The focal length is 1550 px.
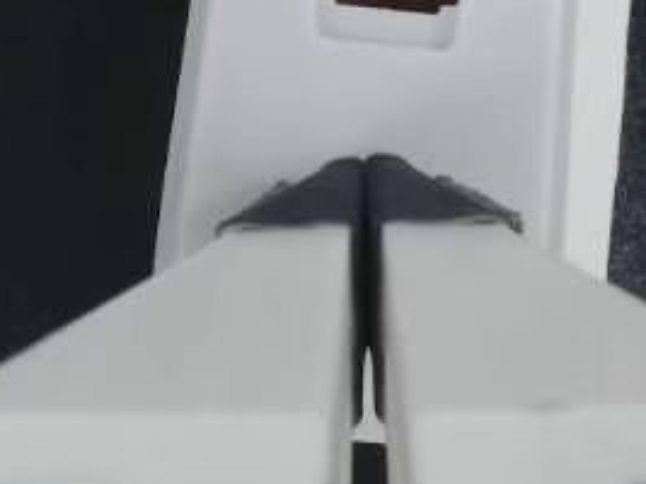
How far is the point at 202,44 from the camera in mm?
163

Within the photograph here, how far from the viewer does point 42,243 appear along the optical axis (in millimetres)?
190

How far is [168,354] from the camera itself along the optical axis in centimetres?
7.6

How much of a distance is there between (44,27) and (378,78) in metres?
0.049

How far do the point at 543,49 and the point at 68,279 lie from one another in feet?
0.215

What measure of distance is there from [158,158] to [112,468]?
0.421 feet

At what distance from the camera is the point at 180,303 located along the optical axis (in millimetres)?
85

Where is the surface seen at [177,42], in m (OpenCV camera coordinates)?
(-0.018, -0.025, 0.190)

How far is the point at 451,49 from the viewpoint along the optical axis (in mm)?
164

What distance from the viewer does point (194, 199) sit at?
0.162 meters

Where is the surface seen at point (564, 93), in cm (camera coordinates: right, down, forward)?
(2.6, -1.6, 16.6)

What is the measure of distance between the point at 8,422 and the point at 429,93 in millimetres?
102

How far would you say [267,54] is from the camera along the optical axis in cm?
16.3

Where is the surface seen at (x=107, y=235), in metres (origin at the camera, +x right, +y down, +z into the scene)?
(-0.026, -0.001, 0.190)

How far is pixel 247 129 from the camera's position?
0.162 metres

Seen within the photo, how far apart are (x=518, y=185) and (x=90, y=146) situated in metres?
0.056

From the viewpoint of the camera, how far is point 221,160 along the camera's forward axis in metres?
0.162
